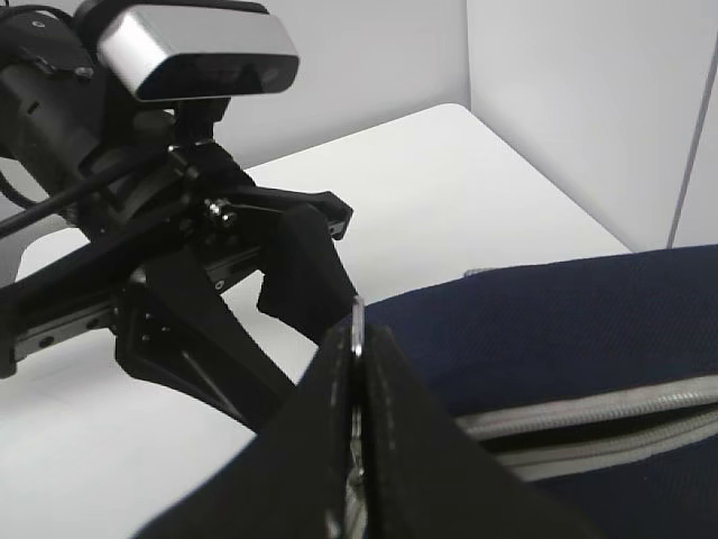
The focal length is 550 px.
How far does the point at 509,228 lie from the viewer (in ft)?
1.850

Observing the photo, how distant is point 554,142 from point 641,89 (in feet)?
0.515

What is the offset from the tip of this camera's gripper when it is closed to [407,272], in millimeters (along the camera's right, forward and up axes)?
(47, 424, 2)

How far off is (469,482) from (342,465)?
1.6cm

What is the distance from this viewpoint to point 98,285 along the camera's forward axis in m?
0.200

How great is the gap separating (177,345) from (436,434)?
0.143 m

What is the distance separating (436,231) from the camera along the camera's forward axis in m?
0.583

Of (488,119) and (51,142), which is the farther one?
(488,119)

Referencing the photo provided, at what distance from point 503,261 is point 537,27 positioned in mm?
241

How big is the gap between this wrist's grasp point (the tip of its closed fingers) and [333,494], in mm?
58

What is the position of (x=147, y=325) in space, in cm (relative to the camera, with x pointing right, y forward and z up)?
(-7.8, 20.2, -2.8)

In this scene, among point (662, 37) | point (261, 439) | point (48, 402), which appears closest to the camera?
point (261, 439)

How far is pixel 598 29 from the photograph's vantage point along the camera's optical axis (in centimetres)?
46.8

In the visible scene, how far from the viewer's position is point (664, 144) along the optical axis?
0.431m

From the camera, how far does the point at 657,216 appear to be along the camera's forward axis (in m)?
0.463

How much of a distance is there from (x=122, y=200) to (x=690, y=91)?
0.378 metres

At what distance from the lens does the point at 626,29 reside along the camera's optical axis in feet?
1.424

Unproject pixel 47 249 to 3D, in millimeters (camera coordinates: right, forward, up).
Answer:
(-397, 702, -1)

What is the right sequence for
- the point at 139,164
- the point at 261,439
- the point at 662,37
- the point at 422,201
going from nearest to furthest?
the point at 261,439 → the point at 139,164 → the point at 662,37 → the point at 422,201

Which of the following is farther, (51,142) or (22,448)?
(22,448)

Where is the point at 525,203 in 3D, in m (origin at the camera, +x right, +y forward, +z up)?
(0.175, 0.589, 0.048)

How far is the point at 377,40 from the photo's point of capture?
726 millimetres

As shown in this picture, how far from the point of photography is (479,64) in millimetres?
727

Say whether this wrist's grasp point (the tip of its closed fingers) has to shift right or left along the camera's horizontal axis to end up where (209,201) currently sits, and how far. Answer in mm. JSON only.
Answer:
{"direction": "left", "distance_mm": 61}

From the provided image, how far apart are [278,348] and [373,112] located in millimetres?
417

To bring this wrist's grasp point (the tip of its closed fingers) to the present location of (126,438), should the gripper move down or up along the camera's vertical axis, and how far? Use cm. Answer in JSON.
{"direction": "down", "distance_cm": 13.1}

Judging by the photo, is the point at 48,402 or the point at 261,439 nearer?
the point at 261,439
